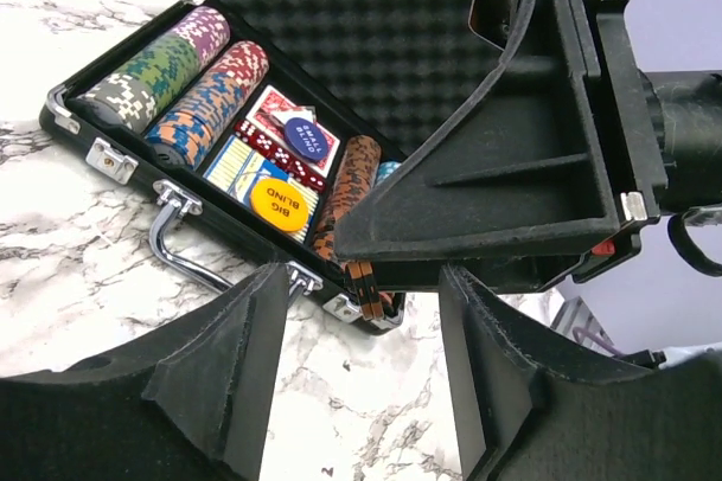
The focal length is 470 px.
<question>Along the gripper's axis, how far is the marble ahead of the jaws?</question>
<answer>1 inch</answer>
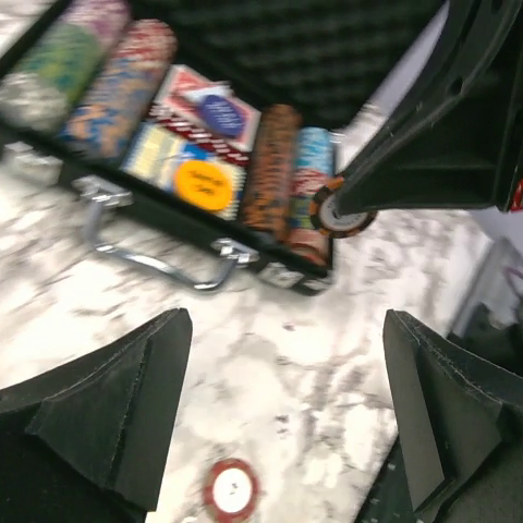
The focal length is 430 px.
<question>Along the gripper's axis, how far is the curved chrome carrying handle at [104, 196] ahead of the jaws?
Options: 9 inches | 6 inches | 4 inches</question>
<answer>6 inches</answer>
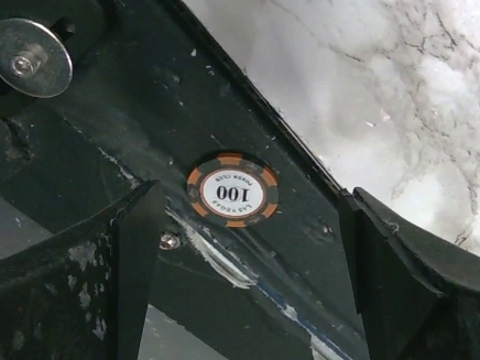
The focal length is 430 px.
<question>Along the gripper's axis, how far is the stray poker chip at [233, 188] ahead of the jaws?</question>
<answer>1 inch</answer>
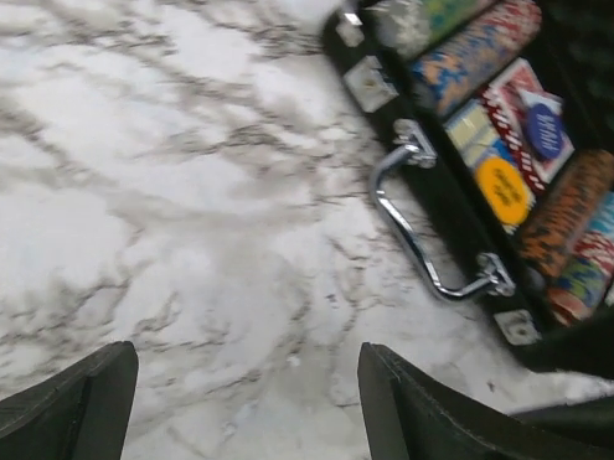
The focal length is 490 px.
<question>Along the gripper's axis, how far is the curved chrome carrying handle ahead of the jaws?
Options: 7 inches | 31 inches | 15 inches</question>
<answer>7 inches</answer>
